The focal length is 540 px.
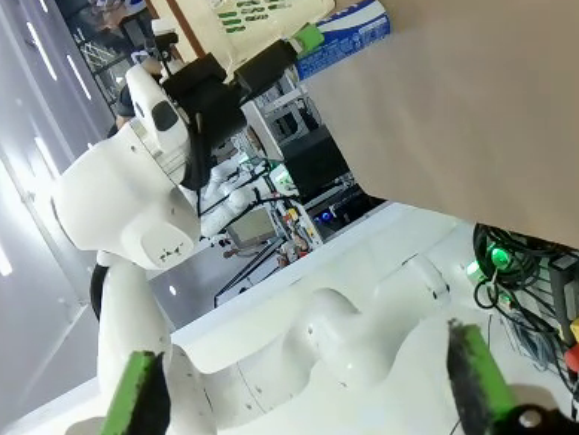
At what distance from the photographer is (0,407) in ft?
7.725

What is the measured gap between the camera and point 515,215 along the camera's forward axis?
569mm

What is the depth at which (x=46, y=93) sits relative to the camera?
210.82 inches

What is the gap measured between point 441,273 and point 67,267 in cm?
408.3

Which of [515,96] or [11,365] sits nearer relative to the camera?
[515,96]

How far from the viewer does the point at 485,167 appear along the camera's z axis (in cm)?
57.8

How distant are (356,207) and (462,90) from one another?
3517 mm

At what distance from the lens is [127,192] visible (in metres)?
0.525

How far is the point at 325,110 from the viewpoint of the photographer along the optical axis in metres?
1.070

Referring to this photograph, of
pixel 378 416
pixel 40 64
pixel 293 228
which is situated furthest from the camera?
pixel 40 64

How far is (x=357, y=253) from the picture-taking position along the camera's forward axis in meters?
2.018

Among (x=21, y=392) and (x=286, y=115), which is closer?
(x=21, y=392)

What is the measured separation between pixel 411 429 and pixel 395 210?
886mm

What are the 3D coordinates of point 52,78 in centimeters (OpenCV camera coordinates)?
(-267.0, -153.8, 542.0)

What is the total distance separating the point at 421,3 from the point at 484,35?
9.5cm

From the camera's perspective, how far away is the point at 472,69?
0.492m

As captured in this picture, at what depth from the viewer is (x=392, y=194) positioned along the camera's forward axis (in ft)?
3.139

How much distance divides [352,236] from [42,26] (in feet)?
16.378

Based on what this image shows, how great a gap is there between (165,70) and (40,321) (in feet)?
10.966

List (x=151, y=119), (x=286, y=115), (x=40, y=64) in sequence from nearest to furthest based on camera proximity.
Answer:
(x=151, y=119) → (x=286, y=115) → (x=40, y=64)

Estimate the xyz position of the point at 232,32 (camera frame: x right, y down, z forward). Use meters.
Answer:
(-0.077, -0.247, 0.677)

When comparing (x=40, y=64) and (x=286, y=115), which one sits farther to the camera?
(x=40, y=64)

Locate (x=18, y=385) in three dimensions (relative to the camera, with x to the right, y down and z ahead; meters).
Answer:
(-1.541, 0.955, 2.649)
